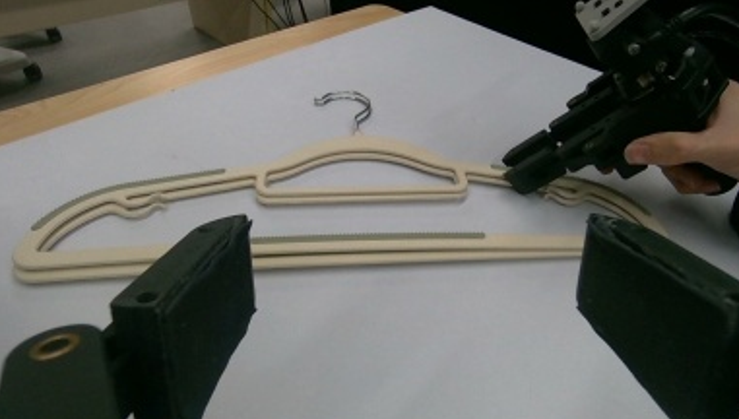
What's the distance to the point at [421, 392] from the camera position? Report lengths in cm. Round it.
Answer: 21 cm
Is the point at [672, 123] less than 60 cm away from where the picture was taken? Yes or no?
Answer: Yes
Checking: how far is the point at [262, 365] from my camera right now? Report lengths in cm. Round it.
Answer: 21 cm
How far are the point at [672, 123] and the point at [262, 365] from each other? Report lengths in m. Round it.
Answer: 0.28 m
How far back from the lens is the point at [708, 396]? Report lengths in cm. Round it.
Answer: 7 cm
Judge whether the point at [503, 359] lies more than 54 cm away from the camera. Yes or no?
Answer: No
